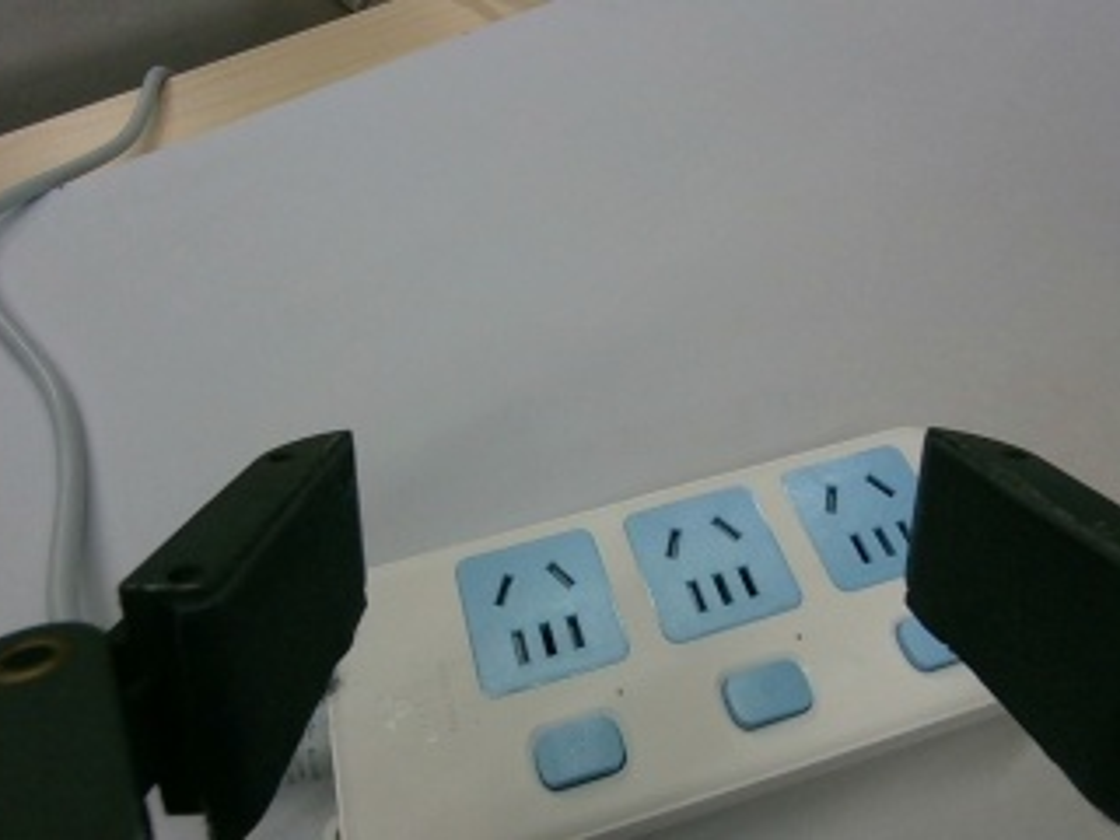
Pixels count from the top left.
- If the glossy white power strip and the small blue button seen at (x=764, y=691) swapped places, on which side of the glossy white power strip would the small blue button seen at (x=764, y=691) then be in the image, right or left?
- Left
- For someone facing the camera, would it be right to tell them the glossy white power strip is on their right compared to the small blue button seen at (x=764, y=691)?
- Yes
